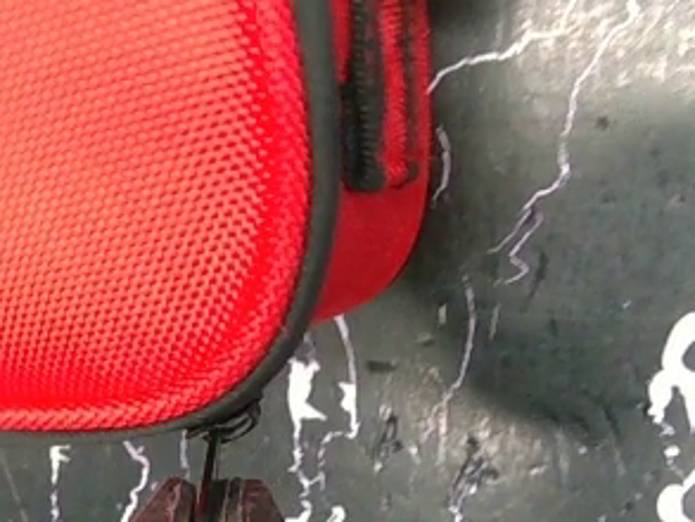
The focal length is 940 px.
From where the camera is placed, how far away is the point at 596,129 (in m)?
0.209

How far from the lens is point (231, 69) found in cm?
13.0

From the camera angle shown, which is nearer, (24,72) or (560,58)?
(24,72)

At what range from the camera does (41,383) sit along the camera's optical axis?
137mm

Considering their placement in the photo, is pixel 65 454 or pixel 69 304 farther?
pixel 65 454

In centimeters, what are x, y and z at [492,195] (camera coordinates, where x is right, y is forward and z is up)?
(3.2, 21.7, 1.4)

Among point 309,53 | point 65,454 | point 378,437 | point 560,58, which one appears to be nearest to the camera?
point 309,53

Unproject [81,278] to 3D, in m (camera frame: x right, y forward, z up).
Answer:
(-0.039, 0.135, -0.003)

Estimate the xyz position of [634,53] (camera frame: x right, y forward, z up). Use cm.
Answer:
(5.8, 20.5, 4.2)

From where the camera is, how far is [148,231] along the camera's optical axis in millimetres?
134

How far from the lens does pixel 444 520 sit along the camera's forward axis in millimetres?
229

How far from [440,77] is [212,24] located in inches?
3.75

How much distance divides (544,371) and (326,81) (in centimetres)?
11.2

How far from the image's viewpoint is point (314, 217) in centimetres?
13.1

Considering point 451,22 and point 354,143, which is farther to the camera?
point 451,22

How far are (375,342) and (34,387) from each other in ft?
0.348

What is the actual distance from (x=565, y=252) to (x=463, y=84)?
0.043 meters

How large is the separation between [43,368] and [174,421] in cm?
2.1

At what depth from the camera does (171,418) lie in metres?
0.135

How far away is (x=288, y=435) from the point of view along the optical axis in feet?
0.781

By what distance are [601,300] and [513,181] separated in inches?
1.28

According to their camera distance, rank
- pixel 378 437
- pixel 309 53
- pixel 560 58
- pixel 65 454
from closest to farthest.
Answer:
1. pixel 309 53
2. pixel 560 58
3. pixel 378 437
4. pixel 65 454

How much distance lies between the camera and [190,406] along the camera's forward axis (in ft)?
0.441
